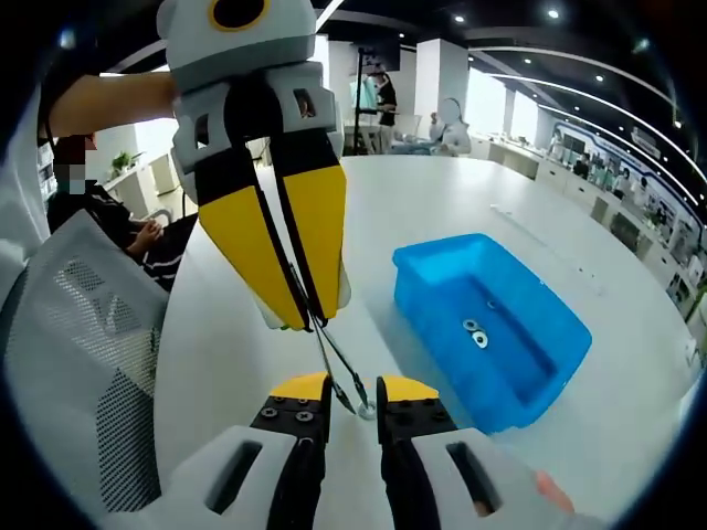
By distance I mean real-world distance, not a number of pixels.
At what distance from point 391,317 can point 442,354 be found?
0.199 ft

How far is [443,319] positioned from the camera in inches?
5.92

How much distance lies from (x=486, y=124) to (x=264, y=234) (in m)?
5.273

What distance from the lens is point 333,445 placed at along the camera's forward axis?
0.119 m

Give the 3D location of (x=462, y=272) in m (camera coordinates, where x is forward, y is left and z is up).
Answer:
(0.242, -0.119, -0.002)

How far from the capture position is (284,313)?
0.208ft

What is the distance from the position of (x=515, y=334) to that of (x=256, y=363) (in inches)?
9.18

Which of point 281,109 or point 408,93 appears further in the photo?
point 408,93

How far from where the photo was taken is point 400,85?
3097mm

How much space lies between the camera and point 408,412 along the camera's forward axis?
2.86 inches

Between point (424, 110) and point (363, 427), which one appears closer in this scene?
point (363, 427)

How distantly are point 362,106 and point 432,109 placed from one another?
2489 millimetres

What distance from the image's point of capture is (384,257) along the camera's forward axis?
0.903 ft

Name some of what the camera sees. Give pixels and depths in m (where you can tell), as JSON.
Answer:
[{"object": "small metal ring washer", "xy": [366, 411]}, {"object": "glossy blue rectangular container", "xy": [442, 348], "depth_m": 0.157}, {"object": "smooth white table", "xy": [431, 210], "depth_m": 0.388}]

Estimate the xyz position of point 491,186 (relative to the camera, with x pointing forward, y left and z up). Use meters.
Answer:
(0.562, -0.389, 0.244)

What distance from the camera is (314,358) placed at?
0.561 feet

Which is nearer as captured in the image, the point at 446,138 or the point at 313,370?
the point at 313,370

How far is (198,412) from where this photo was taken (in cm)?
12.1
